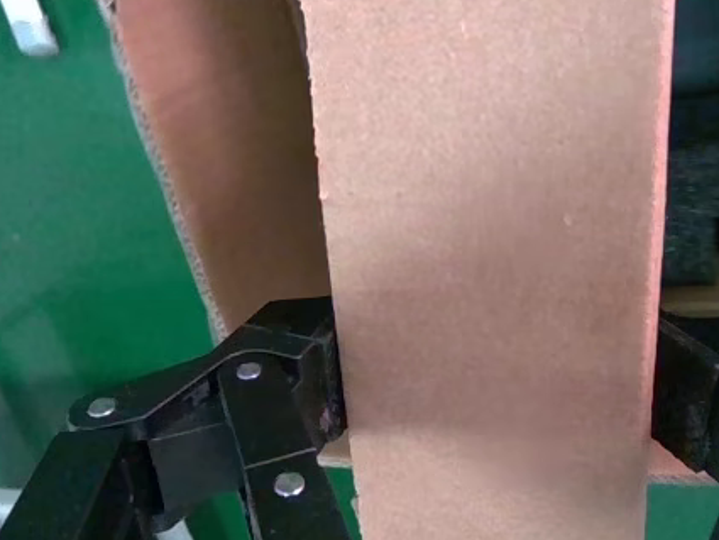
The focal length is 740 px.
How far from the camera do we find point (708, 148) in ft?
1.19

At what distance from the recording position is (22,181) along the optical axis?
1.53 meters

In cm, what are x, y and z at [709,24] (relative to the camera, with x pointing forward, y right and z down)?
(41.8, 20.9, -14.7)

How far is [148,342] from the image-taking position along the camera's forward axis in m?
1.68

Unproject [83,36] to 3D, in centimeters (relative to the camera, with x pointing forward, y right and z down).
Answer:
(132.1, -47.9, -40.9)

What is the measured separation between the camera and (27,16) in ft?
4.33

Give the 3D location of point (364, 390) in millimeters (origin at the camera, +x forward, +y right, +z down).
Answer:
(144, 1, 23)

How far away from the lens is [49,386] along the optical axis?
6.057ft

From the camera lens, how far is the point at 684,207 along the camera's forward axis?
0.37 metres

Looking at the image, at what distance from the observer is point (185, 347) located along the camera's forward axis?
1655 millimetres

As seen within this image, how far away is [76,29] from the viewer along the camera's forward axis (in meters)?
1.32

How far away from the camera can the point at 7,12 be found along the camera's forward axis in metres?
1.32
